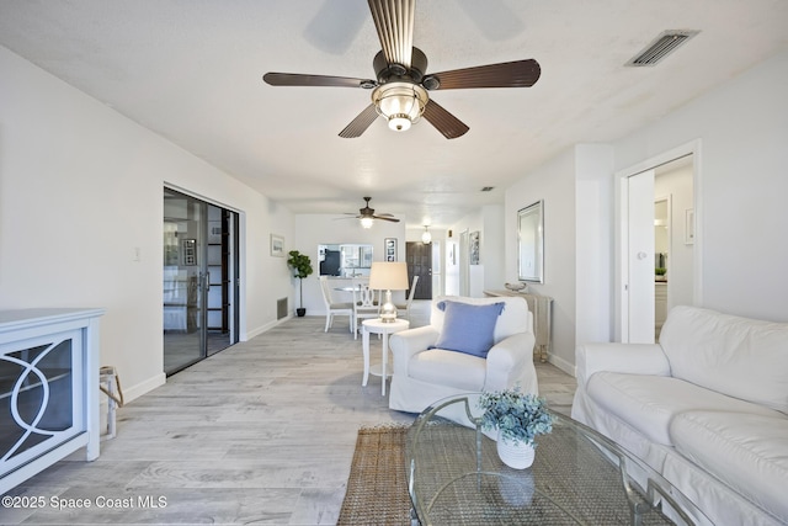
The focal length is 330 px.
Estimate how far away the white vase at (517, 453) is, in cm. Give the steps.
Edges: (496, 450), (535, 450)
Physical size ≈ 15.4 cm
Size in the image = 535 - 496 = 39 px
Distance from the camera = focal length * physical size / size in the image = 330 * 15.4 / 39 = 130.3 cm
